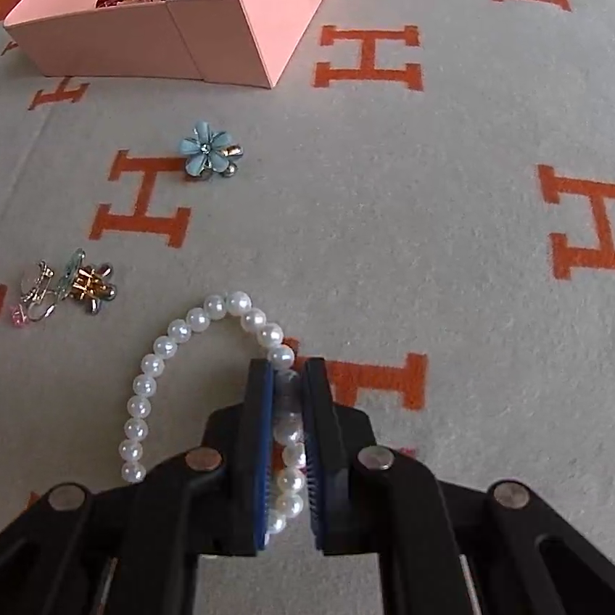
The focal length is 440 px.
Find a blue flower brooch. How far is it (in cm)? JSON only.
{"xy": [212, 152], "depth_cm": 15.8}
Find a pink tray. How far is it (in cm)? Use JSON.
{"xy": [212, 40], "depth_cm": 16.3}
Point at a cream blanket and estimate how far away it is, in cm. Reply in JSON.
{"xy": [429, 207], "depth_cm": 14.3}
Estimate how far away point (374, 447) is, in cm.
7.8
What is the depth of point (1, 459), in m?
0.138
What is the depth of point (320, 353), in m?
0.131
